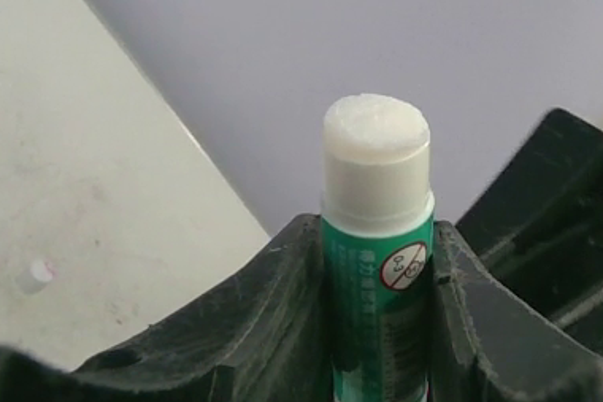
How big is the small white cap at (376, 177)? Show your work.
Physical span ≈ 2.2 cm
Opposite edges: (376, 96), (376, 229)
Span in the image = 229 - 96 = 133 px
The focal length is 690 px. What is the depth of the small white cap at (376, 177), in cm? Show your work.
Depth = focal length × physical span / span in the image = 690 × 2.2 / 133 = 11.4 cm
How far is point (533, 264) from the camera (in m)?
0.19
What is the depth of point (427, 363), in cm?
13.5
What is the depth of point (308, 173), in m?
0.86
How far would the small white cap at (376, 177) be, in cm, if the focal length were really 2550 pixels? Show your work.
Depth = focal length × physical span / span in the image = 2550 × 2.2 / 133 = 42.2 cm
